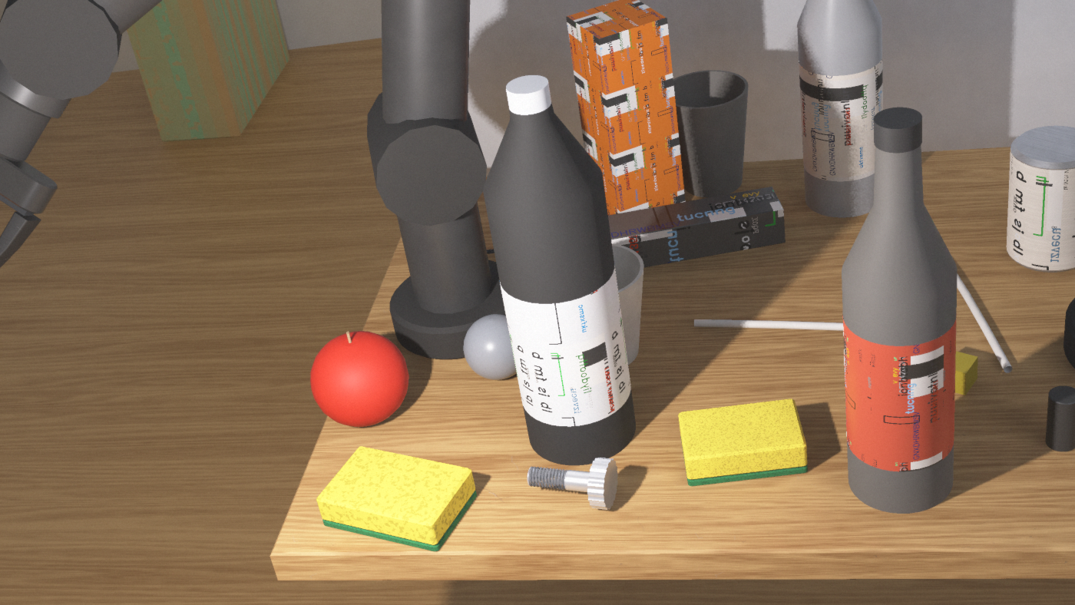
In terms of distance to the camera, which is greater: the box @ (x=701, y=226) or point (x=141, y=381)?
Point (x=141, y=381) sits farther back.
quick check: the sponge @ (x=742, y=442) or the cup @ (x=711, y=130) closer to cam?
It's the sponge.
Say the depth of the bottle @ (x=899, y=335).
It's 1.0 m away.
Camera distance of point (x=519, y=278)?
Close to 1.1 m.
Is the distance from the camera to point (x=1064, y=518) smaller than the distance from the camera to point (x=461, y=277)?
yes
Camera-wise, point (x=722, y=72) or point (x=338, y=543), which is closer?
Point (x=338, y=543) is the nearer one.
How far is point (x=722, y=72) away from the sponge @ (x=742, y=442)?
Around 0.5 m.
